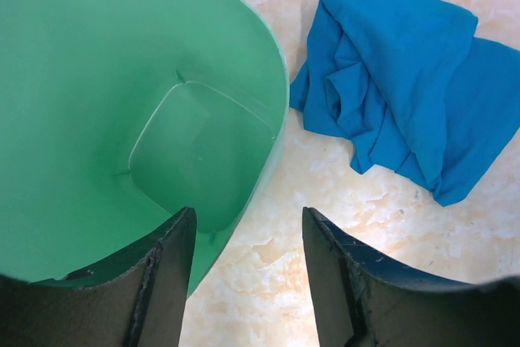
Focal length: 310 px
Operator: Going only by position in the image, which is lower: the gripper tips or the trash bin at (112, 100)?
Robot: the gripper tips
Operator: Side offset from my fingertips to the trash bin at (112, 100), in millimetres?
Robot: 146 to the left
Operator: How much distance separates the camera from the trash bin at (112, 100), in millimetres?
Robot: 332
